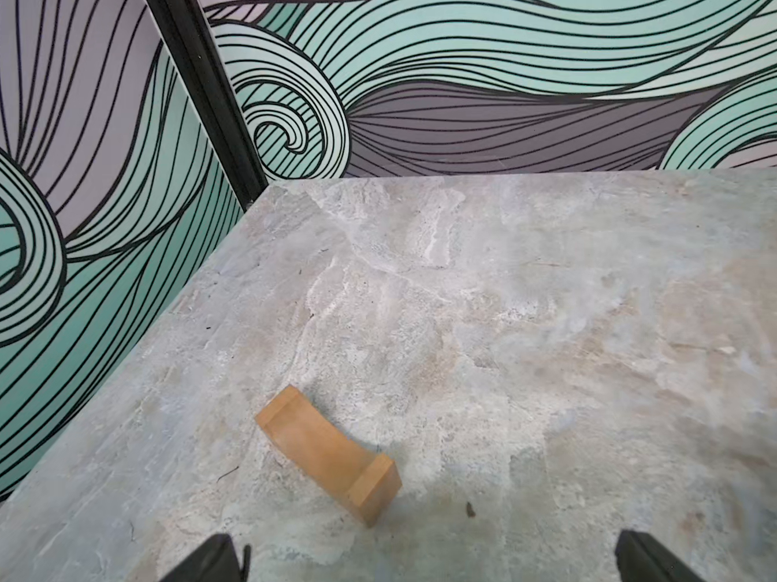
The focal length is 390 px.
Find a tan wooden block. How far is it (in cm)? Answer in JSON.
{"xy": [356, 473], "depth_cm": 18.3}
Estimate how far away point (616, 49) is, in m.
0.337
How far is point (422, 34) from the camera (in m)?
0.347
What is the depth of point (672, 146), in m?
0.378
